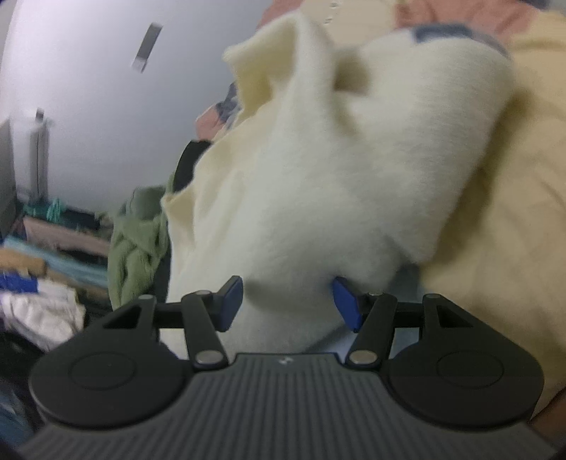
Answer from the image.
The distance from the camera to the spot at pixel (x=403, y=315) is 0.3 ft.
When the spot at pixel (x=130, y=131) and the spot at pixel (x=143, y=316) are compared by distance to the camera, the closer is the spot at pixel (x=143, y=316).
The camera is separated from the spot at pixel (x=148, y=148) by 6.0 ft.
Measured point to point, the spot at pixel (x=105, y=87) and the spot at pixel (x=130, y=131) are 1.4 ft apart.
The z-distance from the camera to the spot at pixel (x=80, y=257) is 4.9 ft.
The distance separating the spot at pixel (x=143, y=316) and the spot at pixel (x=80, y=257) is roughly 6.9 ft.
